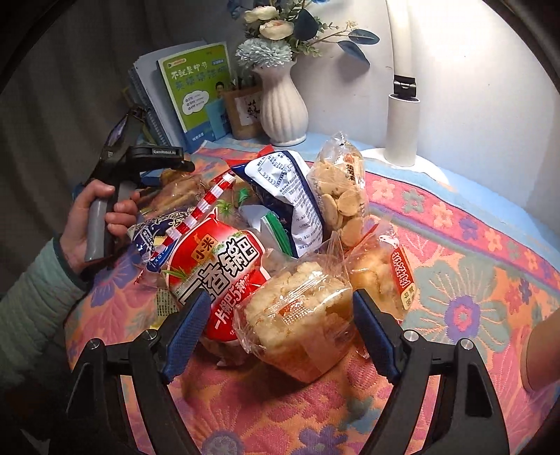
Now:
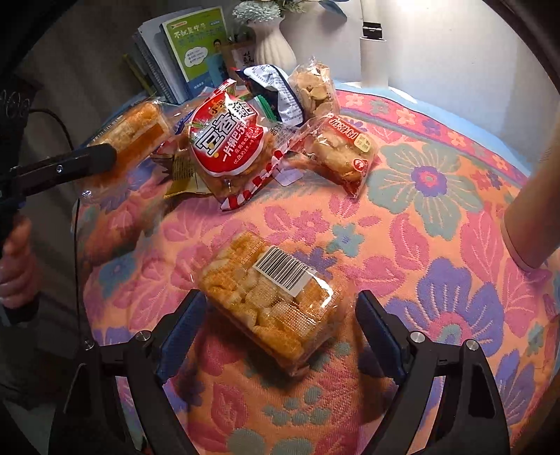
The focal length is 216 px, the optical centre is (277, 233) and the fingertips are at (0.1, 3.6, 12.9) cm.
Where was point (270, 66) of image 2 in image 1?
[283, 154]
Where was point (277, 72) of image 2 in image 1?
[292, 166]
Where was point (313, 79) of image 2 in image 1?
[342, 180]
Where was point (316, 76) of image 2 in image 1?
[347, 179]
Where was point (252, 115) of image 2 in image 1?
[253, 261]
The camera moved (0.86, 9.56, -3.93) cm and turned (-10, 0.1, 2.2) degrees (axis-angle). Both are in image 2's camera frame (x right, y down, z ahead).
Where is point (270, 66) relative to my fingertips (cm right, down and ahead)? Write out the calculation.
Match in image 1: (283, 154)
Lens distortion: too large to triangulate
Estimated depth ≈ 17.8 cm
Right of the camera ≈ -0.8 cm
Down from the camera ≈ -17.6 cm
Offset = (right, down, depth) − fingertips = (-0.8, -17.6, 17.8) − (0.1, 3.6, 12.9) = (-0.9, -21.2, 4.9) cm
Would the fingertips close on that exact spot? no
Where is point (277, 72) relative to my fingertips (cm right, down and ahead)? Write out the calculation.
Match in image 1: (292, 166)
Lens distortion: too large to triangulate
Estimated depth ≈ 18.2 cm
Right of the camera ≈ -0.1 cm
Down from the camera ≈ -17.1 cm
Offset = (right, down, depth) − fingertips = (-0.1, -17.1, 18.2) − (0.1, 3.6, 12.9) = (-0.2, -20.7, 5.3) cm
Would the fingertips close on that exact spot? no
